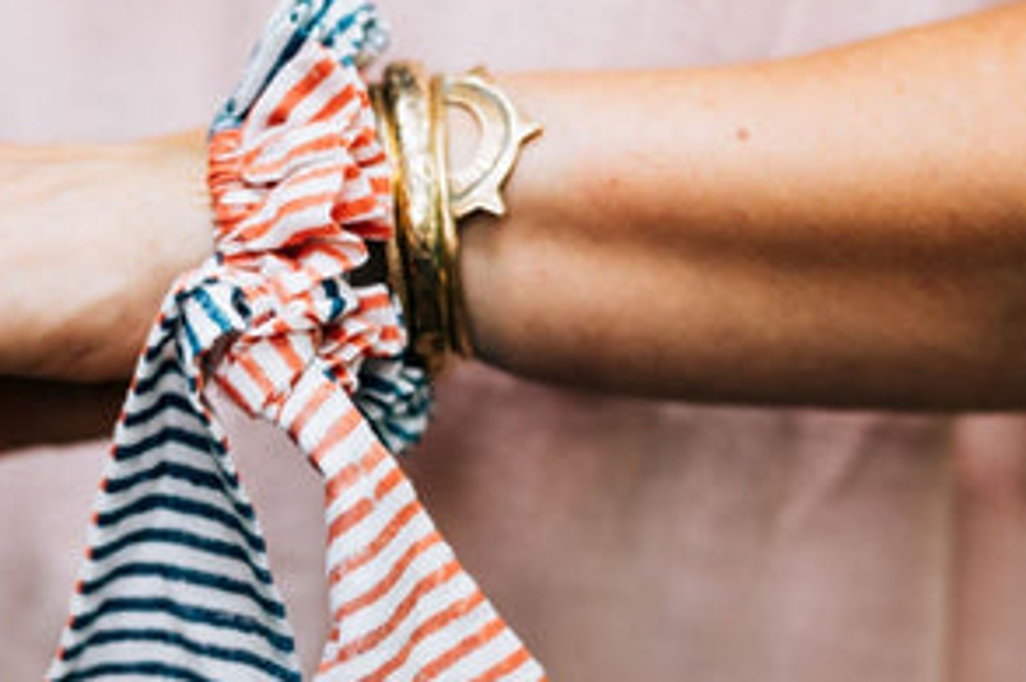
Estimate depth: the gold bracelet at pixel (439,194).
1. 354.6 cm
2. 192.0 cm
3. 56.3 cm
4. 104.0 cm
3
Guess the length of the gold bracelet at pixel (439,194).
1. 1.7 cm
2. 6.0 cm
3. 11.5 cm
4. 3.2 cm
2
